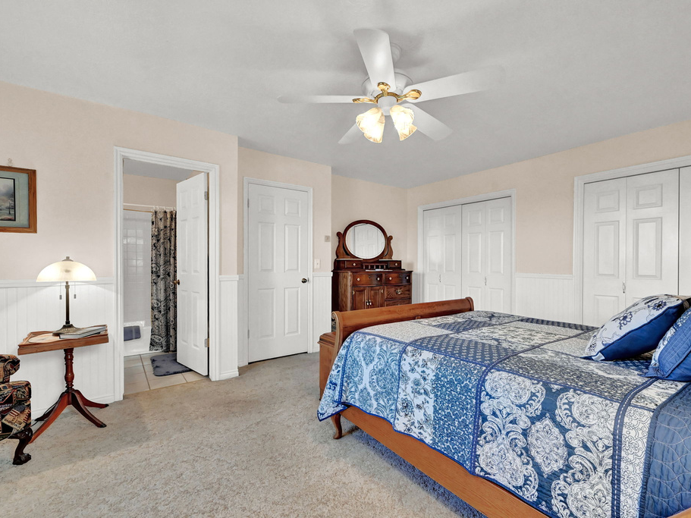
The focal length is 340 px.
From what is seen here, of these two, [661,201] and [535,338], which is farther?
[661,201]

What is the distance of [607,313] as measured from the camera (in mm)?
3452

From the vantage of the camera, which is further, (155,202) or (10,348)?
(155,202)

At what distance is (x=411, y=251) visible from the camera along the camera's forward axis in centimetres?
568

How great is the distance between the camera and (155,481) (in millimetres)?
1808

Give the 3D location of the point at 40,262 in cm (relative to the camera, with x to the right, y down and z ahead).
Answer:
(-222, 2, 256)

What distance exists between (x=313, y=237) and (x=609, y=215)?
325 cm

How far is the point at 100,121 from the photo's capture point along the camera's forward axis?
277 centimetres

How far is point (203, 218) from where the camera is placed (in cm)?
335

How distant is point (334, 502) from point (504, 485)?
0.80m

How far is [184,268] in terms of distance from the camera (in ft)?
12.2

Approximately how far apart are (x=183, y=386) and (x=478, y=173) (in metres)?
4.31

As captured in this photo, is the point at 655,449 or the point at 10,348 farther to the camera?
the point at 10,348

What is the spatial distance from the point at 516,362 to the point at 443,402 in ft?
1.20

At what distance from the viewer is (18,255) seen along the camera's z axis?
2.48 metres

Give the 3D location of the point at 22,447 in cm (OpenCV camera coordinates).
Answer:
(-183, 107, 199)

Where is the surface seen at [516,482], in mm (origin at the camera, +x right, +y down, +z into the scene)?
(632, 825, 1241)

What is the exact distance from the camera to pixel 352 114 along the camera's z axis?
289 centimetres

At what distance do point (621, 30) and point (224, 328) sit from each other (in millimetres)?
3655

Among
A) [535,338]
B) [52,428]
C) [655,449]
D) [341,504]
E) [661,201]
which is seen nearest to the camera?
[655,449]

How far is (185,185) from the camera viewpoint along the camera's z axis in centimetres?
364

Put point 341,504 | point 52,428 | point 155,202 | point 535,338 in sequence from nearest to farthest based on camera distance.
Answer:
point 341,504 < point 535,338 < point 52,428 < point 155,202

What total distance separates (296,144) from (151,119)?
52.2 inches
